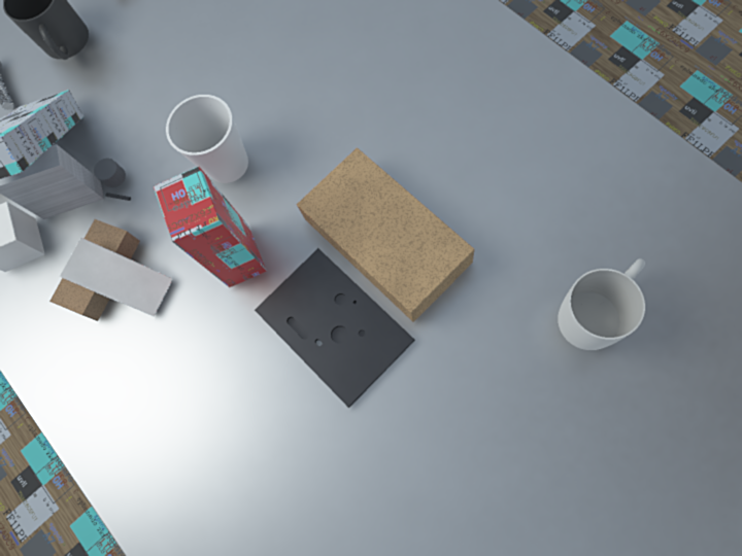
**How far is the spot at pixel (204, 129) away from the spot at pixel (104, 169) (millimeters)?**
155

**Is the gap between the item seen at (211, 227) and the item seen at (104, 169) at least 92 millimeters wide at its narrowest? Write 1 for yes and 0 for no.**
1

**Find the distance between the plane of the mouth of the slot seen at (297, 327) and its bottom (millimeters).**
6

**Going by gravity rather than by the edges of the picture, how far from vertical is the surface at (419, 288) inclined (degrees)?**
90

